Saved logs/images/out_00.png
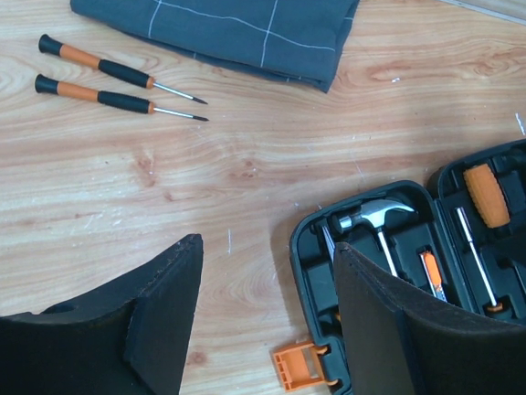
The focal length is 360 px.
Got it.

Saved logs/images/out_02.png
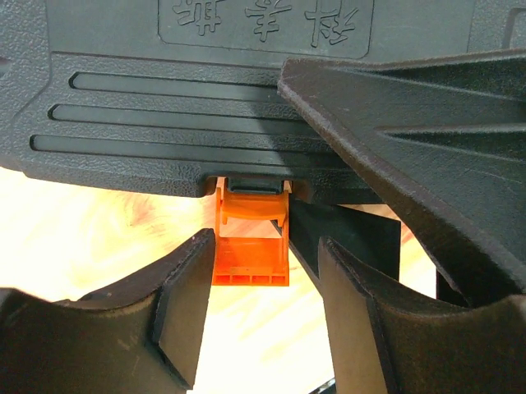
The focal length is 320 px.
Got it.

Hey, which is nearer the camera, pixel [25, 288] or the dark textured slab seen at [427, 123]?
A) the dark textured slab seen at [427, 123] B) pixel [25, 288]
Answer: A
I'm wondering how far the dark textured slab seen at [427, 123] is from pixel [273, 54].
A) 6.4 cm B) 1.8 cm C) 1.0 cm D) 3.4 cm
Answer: A
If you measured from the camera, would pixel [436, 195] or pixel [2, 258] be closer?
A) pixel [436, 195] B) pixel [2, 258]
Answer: A
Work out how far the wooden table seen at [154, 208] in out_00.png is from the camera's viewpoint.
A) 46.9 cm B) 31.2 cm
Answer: B
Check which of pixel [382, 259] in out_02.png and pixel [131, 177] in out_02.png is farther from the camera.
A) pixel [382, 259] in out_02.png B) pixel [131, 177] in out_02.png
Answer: A
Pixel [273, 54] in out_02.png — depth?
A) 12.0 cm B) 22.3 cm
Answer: A
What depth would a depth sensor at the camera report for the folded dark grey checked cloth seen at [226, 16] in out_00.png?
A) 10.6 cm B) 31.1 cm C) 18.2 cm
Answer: B
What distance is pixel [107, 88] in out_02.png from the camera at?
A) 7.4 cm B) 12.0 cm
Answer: B
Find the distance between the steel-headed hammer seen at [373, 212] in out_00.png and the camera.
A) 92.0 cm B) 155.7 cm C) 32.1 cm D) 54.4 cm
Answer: C
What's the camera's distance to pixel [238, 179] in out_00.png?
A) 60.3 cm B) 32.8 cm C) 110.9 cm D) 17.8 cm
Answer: B
